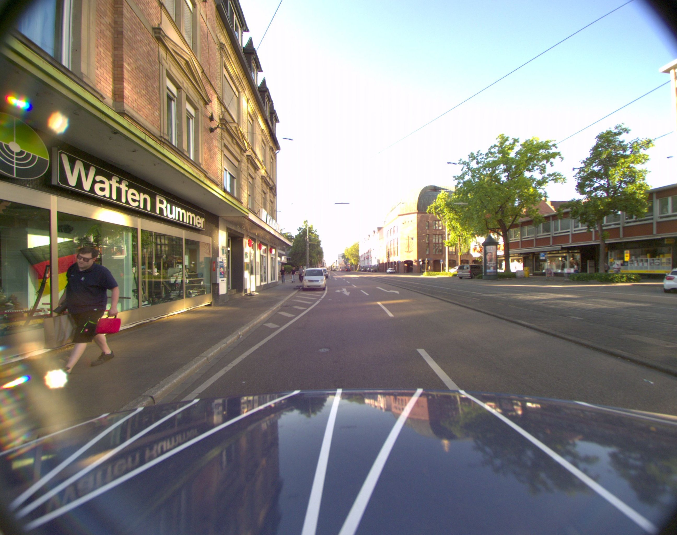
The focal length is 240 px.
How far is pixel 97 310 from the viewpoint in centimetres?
349

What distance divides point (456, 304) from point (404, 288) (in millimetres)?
7366

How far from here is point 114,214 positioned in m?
5.06

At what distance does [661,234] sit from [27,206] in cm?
3636

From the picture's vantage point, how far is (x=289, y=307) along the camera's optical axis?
34.5 ft

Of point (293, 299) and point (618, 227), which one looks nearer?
point (293, 299)

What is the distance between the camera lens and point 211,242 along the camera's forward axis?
30.8ft

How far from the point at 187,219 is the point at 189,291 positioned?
3182mm

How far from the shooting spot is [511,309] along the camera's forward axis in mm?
8392

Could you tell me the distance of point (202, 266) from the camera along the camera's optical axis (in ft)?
30.1

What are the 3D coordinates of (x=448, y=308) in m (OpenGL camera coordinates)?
(4.13, -1.46, -9.01)

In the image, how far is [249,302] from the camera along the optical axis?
11140mm

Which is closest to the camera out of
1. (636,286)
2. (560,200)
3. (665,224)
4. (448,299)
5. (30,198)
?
(30,198)

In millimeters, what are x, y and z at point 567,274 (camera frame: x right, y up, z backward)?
(26058, -507, -27144)

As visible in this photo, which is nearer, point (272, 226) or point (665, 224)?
point (272, 226)

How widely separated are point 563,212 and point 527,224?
977cm

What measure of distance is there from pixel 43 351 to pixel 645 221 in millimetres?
37041

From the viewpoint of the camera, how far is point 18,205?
3477mm

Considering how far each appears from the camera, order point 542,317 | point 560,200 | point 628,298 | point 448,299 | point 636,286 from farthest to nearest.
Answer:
point 560,200 > point 636,286 > point 628,298 > point 448,299 > point 542,317

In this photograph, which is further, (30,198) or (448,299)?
(448,299)

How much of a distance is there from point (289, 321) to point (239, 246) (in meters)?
7.04

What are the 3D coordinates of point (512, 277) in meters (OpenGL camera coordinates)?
(21.37, -0.86, -29.38)

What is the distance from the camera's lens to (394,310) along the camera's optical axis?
8.96m
